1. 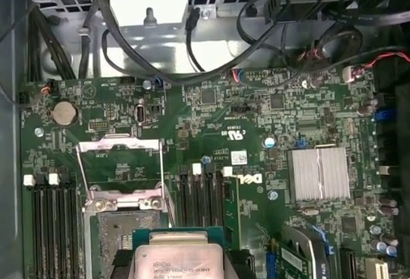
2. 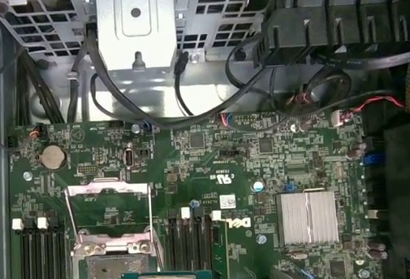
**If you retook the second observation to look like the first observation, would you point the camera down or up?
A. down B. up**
A

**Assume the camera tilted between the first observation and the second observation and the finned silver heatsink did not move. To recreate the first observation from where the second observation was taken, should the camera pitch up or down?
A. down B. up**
A

